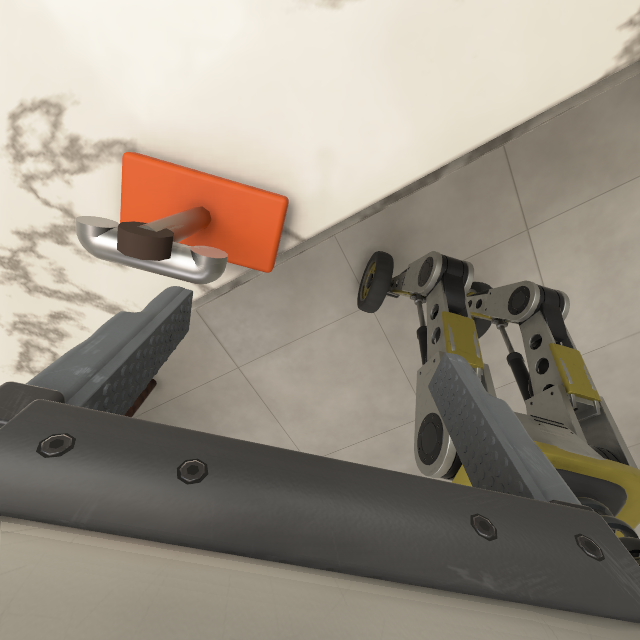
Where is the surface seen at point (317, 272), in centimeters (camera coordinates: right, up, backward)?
(-0.9, 17.4, -126.4)

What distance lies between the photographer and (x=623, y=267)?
4.082 ft

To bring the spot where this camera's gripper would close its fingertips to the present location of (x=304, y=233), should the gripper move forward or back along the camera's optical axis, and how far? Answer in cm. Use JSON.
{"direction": "forward", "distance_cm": 12.7}

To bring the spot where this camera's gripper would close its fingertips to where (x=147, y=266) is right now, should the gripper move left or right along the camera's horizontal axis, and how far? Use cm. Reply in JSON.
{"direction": "left", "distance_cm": 9.2}

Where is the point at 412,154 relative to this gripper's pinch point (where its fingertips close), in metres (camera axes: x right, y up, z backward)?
(0.069, 0.132, -0.103)

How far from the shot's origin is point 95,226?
6.97 inches

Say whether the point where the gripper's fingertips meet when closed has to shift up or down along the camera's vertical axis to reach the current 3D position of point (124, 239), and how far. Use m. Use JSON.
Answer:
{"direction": "up", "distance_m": 0.048}

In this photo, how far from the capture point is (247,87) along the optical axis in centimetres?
23.9

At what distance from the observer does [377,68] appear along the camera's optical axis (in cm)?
23.4

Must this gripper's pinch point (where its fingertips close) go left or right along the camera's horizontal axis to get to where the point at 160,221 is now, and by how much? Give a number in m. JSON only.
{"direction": "left", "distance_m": 0.086}

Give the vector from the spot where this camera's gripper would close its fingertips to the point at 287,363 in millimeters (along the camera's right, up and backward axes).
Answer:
(-133, -170, -1273)

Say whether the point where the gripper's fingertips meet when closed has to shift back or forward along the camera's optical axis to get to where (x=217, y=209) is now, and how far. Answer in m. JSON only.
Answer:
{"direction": "forward", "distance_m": 0.103}

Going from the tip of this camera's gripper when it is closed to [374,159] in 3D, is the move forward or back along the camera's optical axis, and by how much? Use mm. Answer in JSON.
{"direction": "forward", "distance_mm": 104}

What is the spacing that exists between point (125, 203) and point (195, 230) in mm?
70

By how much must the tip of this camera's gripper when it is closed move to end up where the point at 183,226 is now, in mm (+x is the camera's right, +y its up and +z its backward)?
(-81, 66, -56)

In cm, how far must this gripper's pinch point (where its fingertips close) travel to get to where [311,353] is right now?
125.9

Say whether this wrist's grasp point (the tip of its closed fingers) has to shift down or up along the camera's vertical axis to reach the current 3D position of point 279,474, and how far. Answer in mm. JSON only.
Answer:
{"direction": "down", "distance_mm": 17}

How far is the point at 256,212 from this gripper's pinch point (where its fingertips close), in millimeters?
144

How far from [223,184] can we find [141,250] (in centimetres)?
10.4
